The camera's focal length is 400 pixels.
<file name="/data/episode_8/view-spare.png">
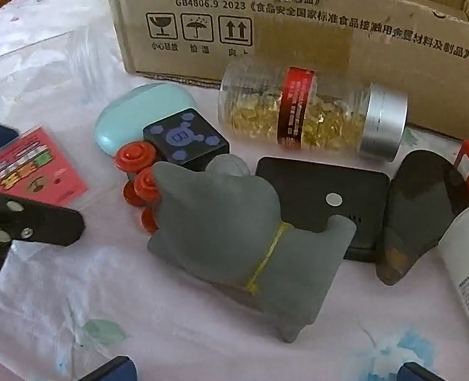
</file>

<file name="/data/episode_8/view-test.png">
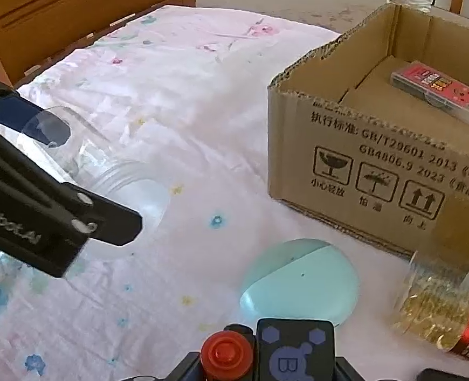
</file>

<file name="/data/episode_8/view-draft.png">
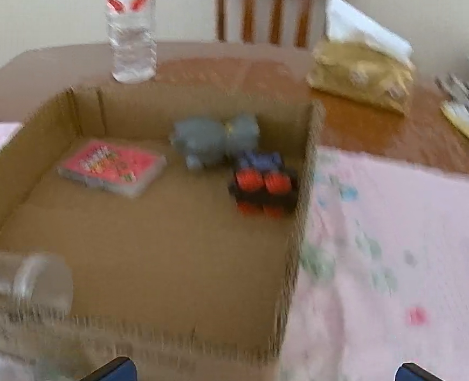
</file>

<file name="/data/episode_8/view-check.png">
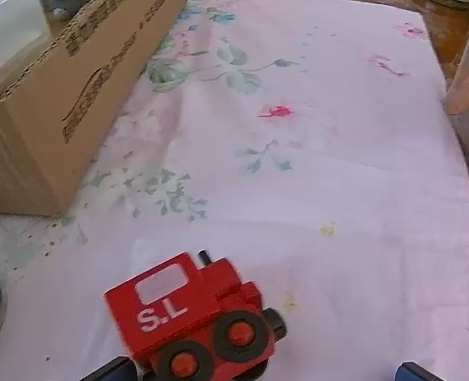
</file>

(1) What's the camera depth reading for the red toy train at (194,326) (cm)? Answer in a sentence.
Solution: Looking through the camera, the red toy train at (194,326) is about 11.5 centimeters away.
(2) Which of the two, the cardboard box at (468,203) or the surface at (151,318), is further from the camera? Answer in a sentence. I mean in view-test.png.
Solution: Measured from the camera, the farther of the cardboard box at (468,203) and the surface at (151,318) is the surface at (151,318).
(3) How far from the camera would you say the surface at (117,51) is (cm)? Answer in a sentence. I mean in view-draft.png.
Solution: From the look of it, the surface at (117,51) is 51.7 centimeters from the camera.
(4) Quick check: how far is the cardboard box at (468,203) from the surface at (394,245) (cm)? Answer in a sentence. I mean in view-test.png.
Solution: The distance from the cardboard box at (468,203) to the surface at (394,245) is 5.4 centimeters.
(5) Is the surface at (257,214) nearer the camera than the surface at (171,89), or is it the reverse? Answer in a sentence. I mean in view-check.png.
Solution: Of the surface at (257,214) and the surface at (171,89), the camera is closer to the surface at (257,214).
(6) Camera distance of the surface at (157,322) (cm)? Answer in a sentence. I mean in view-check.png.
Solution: The camera is separated from the surface at (157,322) by 11.7 centimeters.
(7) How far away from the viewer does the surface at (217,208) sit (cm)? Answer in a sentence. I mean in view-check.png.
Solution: The surface at (217,208) appears at a camera distance of 18.9 centimeters.
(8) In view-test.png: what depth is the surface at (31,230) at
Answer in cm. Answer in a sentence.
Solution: Looking through the camera, the surface at (31,230) is about 10.9 centimeters away.
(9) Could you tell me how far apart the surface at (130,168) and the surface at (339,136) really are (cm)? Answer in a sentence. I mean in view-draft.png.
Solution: The surface at (130,168) and the surface at (339,136) are 22.4 centimeters apart.
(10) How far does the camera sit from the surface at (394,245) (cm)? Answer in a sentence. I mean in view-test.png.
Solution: The camera depth at the surface at (394,245) is 20.6 centimeters.
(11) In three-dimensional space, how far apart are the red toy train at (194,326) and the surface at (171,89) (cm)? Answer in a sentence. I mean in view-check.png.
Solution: A string stretched from the red toy train at (194,326) to the surface at (171,89) would measure 17.4 centimeters.
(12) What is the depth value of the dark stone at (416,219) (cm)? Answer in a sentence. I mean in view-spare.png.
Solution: The dark stone at (416,219) has a depth from the camera of 16.1 centimeters.
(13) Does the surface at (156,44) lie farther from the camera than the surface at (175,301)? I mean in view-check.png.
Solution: yes
